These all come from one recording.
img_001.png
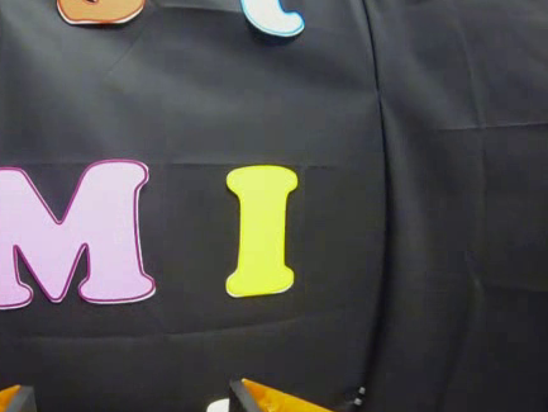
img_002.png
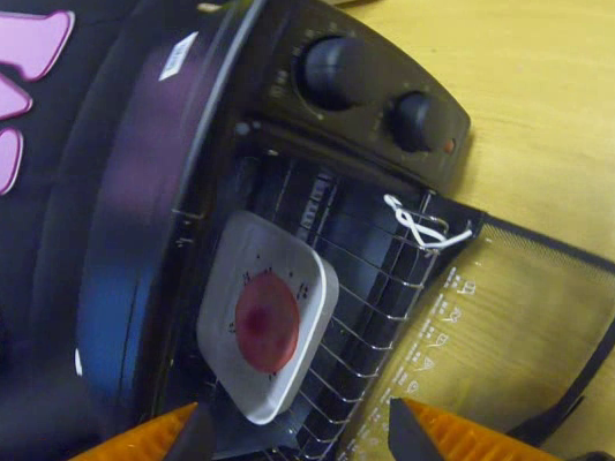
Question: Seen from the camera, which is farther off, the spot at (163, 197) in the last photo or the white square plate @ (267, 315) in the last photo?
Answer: The white square plate @ (267, 315) in the last photo

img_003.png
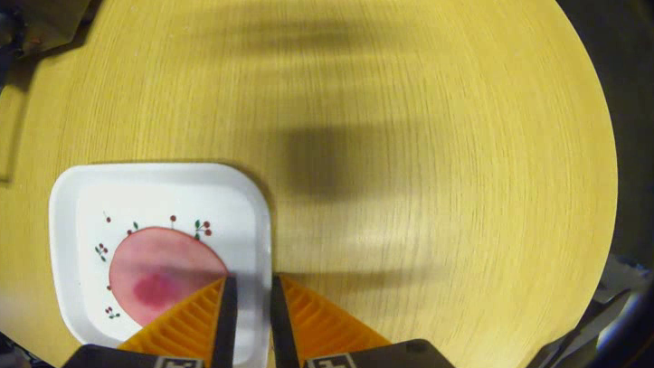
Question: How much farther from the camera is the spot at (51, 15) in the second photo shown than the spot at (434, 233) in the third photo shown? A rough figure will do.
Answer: 28cm

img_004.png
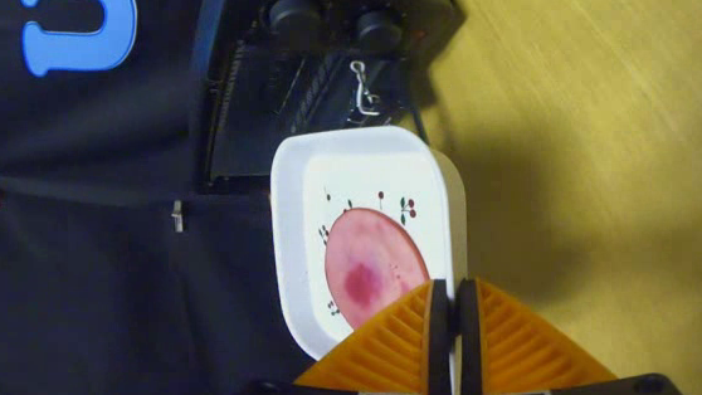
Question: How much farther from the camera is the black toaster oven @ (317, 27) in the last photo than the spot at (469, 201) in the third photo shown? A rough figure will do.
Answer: 9cm

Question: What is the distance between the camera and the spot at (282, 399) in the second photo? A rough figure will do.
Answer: 22cm

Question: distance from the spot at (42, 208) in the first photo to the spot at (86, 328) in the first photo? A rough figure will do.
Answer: 28cm

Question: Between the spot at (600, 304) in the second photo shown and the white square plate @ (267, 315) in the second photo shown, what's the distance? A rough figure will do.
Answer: 22cm

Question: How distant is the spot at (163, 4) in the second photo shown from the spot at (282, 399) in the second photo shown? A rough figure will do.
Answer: 75cm

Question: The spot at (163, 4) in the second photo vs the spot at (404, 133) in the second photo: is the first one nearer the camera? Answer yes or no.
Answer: No

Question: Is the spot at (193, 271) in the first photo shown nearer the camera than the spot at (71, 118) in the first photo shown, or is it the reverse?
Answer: The spot at (71, 118) in the first photo shown

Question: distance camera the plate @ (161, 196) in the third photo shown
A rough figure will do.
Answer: 15cm

